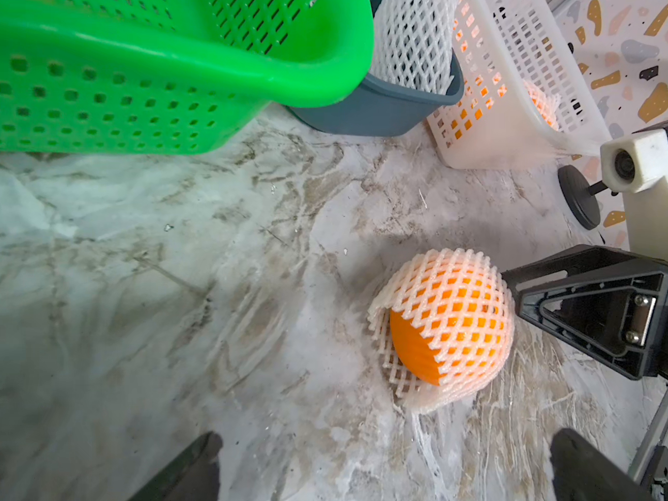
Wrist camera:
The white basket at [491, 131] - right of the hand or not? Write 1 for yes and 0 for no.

1

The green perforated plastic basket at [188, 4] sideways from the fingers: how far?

Left 119 millimetres

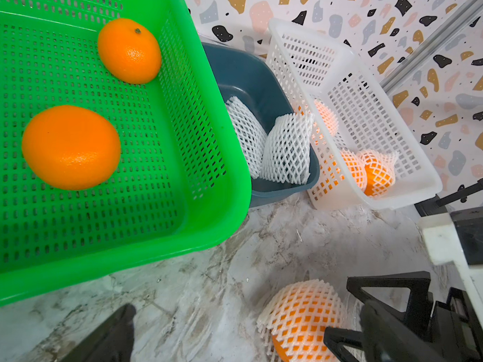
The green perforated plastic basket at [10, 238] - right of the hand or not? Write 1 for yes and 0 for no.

0

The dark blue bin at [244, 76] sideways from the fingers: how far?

Left 3 millimetres

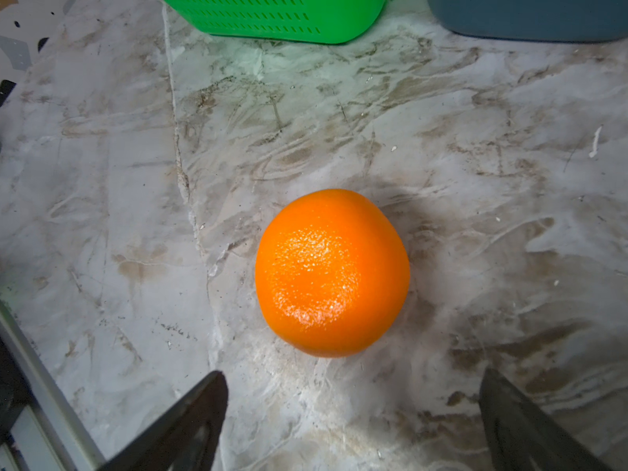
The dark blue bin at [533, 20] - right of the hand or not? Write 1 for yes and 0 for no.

1

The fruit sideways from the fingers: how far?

Left 10 millimetres

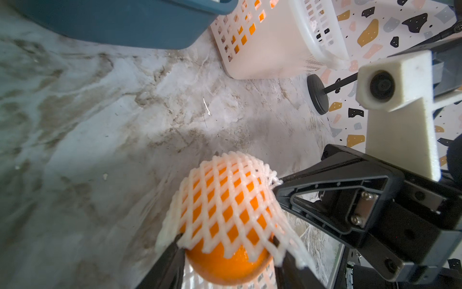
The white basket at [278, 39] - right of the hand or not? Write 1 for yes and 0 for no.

1

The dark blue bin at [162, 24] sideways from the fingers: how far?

Left 45 millimetres

